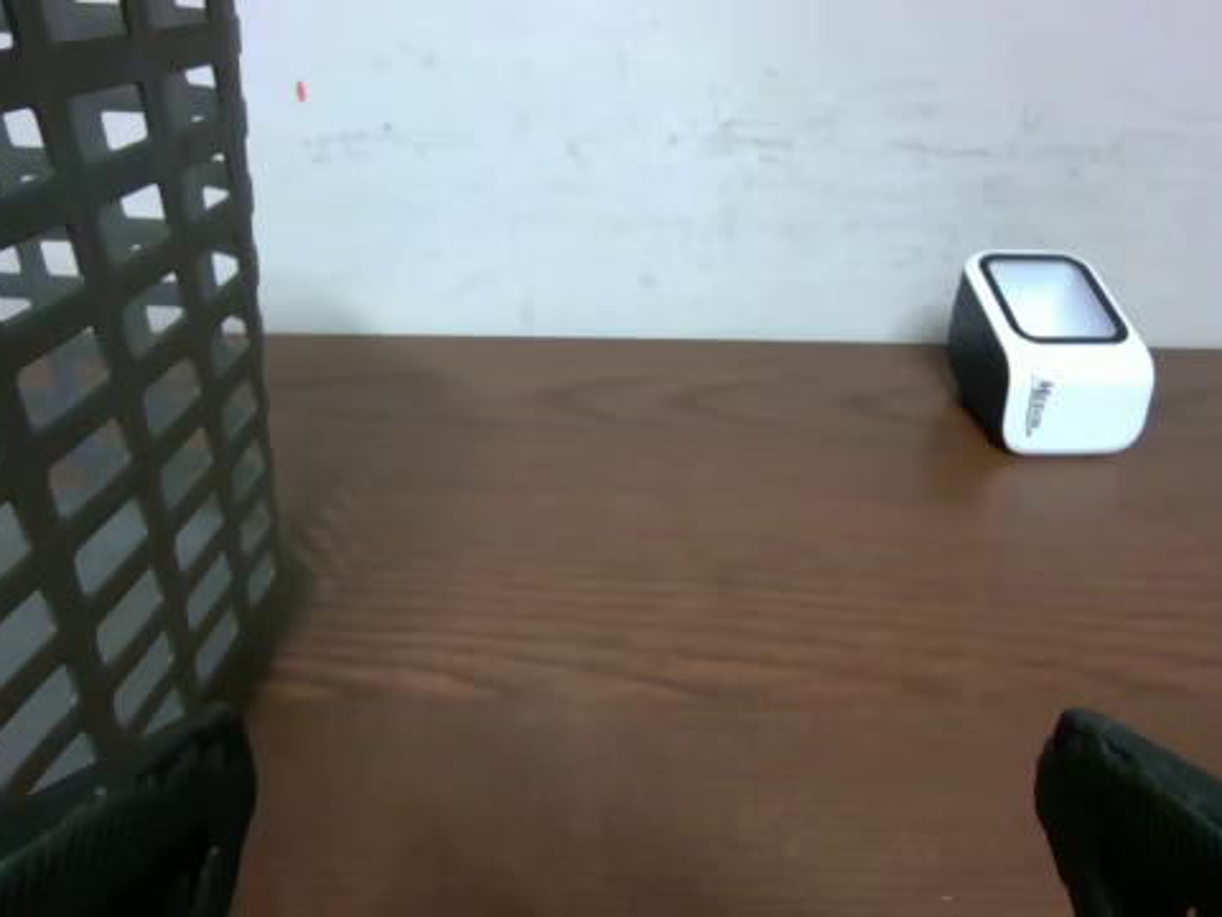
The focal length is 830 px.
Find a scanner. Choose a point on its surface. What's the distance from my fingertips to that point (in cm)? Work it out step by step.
Where the fingertips would meet: at (634, 753), depth ≈ 9.5 cm
Scanner: at (1052, 357), depth ≈ 45.3 cm
Ahead = object depth − fingertip depth = 45.3 − 9.5 = 35.8 cm
Right of the fingertips ≈ 22.7 cm
Down from the fingertips ≈ -9.0 cm
Total distance = √(ahead² + right² + down²) = √(35.8² + 22.7² + (-9.0)²) = 43.3 cm
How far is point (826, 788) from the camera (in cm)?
29.1
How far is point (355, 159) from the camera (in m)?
0.523
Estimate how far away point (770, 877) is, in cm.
26.3
